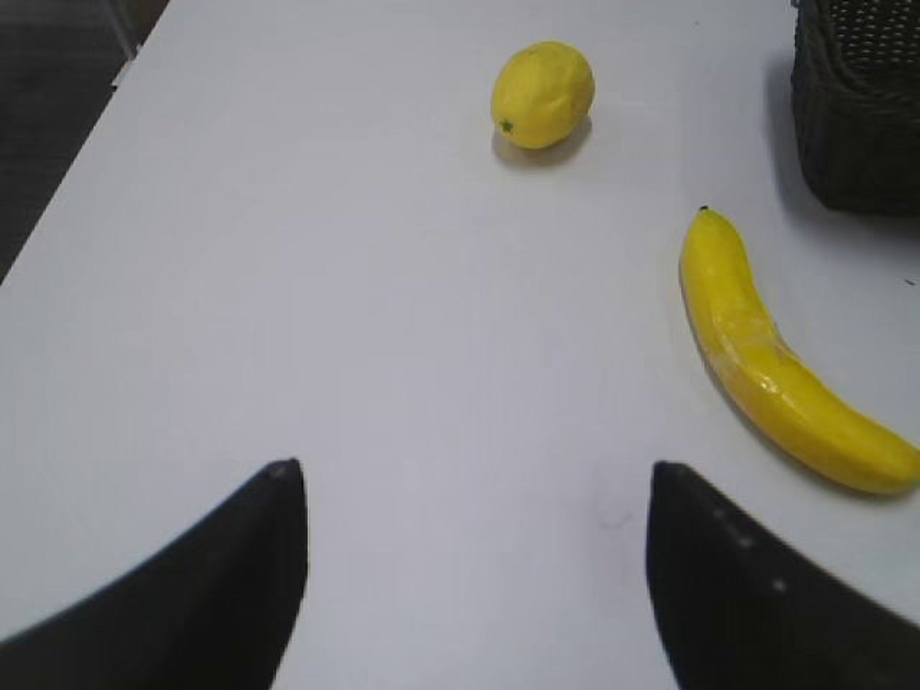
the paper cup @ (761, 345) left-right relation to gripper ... paper cup not visible
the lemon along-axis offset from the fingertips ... 37 cm
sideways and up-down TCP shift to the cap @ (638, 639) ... not in view
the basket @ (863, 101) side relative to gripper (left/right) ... right
